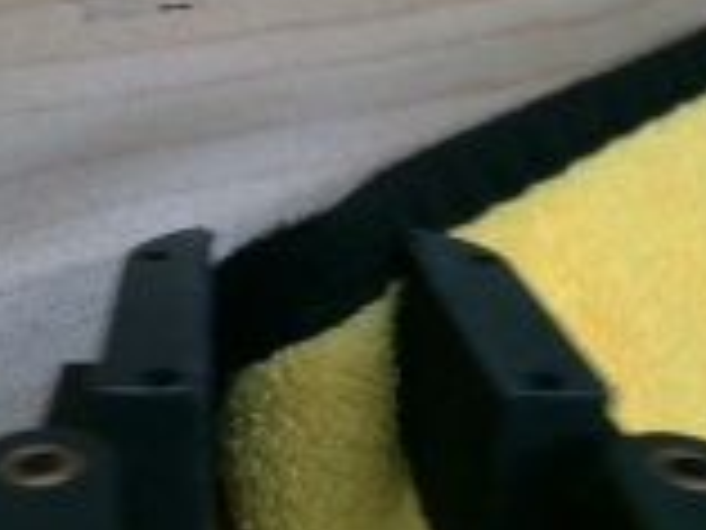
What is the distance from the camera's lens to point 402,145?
5.75 inches

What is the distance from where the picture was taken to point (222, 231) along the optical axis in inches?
4.88

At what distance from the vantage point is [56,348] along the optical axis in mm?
106

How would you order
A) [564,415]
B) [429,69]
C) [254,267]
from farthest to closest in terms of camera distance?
[429,69]
[254,267]
[564,415]

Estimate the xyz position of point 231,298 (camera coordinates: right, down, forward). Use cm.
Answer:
(-1.2, 0.3, 9.8)

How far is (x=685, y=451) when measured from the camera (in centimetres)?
7.4

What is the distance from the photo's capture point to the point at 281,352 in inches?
3.69

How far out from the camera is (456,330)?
3.33 inches

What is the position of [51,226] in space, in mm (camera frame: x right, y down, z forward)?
(-36, -5, 113)

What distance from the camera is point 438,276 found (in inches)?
3.64

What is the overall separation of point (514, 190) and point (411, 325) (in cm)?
3.8

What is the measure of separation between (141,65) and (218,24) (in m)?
0.015

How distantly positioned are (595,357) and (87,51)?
0.246ft

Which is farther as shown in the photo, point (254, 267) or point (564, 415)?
point (254, 267)

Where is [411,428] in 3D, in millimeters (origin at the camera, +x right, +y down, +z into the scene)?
(5, 15, 94)

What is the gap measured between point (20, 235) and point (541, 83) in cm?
9.4

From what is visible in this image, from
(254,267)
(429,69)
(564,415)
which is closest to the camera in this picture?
(564,415)

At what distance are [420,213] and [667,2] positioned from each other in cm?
10.6

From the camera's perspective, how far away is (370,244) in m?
0.106

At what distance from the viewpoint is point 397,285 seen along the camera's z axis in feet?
0.331

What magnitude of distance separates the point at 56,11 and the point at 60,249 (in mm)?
36

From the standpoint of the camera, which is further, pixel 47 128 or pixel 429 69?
pixel 429 69
